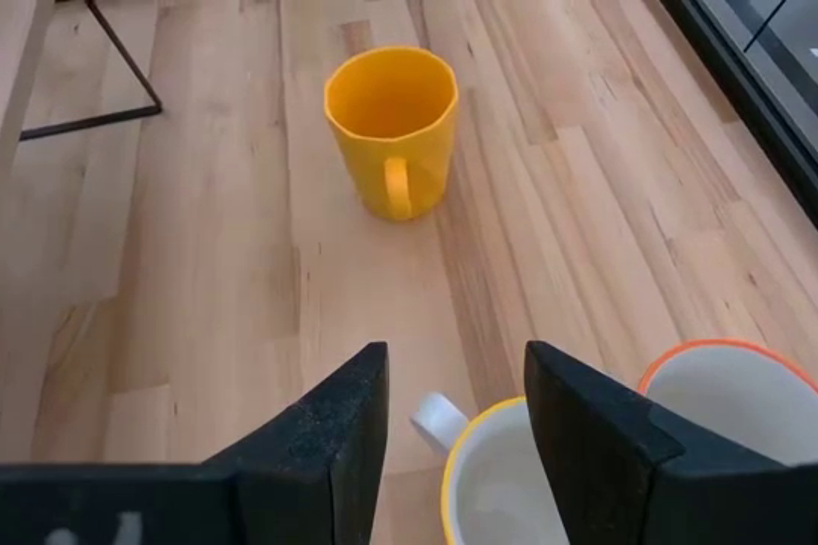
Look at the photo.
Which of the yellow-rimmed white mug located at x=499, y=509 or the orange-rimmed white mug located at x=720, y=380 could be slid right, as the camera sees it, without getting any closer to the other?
The orange-rimmed white mug
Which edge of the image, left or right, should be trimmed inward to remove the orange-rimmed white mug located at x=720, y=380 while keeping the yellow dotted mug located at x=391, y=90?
Right
